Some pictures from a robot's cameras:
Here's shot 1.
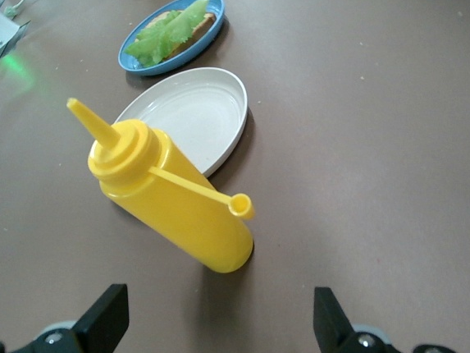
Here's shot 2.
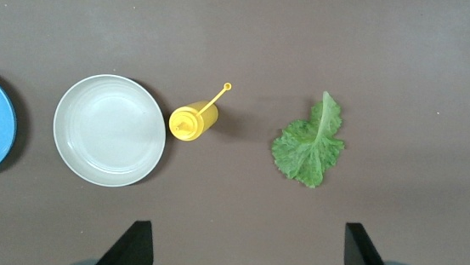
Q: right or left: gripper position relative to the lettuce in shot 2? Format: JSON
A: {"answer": "left"}
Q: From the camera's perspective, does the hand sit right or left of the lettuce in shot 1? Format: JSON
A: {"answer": "right"}
